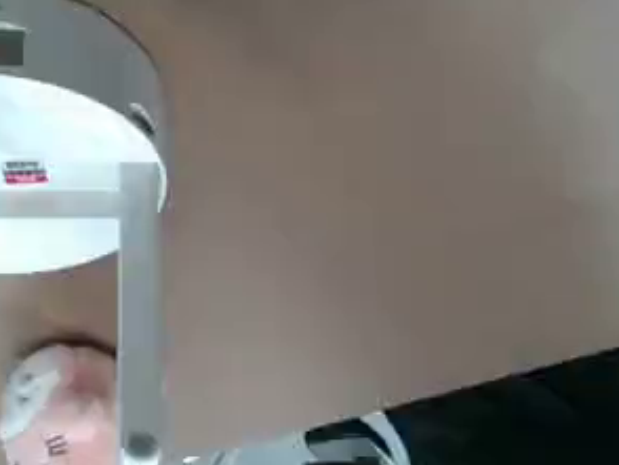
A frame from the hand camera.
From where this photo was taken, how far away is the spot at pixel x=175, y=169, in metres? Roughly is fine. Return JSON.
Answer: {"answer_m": 0.33}
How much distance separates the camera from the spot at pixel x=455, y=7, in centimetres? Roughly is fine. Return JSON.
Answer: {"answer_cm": 27}
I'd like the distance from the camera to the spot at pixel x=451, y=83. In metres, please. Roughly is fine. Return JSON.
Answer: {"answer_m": 0.31}
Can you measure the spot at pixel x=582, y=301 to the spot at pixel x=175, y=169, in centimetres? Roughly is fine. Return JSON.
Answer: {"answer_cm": 28}
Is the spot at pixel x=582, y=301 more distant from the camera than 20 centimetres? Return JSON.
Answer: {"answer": true}
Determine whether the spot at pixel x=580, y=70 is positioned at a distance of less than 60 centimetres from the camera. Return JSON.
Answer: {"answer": true}
